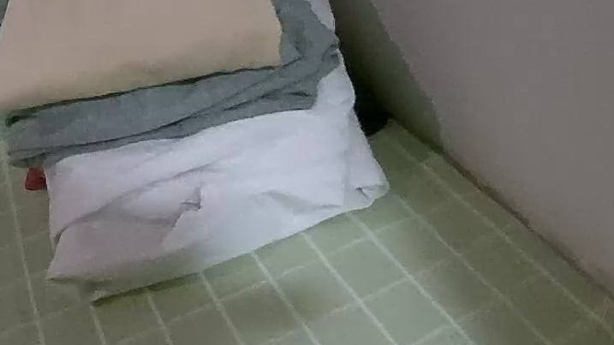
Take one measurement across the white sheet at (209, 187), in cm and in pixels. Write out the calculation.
Physical size ~ 22.2 cm
Opposite edges: (55, 241), (363, 135)
Apparent size = sqrt((363 - 55)**2 + (241 - 135)**2) = 326 px
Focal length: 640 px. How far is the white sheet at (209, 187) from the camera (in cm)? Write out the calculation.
Depth = focal length * physical size / apparent size = 640 * 22.2 / 326 = 43.6 cm
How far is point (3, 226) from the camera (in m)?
0.43
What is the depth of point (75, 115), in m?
0.41
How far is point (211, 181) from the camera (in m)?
0.41
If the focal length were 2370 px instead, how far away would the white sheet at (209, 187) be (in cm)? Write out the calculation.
Depth = focal length * physical size / apparent size = 2370 * 22.2 / 326 = 161.4 cm
